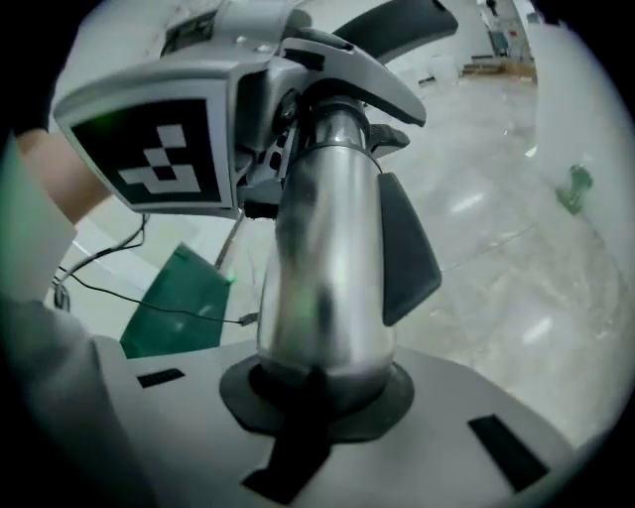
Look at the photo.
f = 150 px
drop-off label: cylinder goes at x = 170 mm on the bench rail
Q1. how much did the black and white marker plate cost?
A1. Can't tell the price of the marker plate from a photo.

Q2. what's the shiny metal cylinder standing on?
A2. It's standing on a dark base on top of a light grey surface.

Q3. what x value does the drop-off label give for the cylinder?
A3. 170 mm

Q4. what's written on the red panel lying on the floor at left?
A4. The panel is green, not red, no writing visible

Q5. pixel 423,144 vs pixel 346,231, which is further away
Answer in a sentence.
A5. Pixel 423,144, it's more distant.

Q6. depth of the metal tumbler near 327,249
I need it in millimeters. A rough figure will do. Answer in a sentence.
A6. It's about 104 millimeters away.

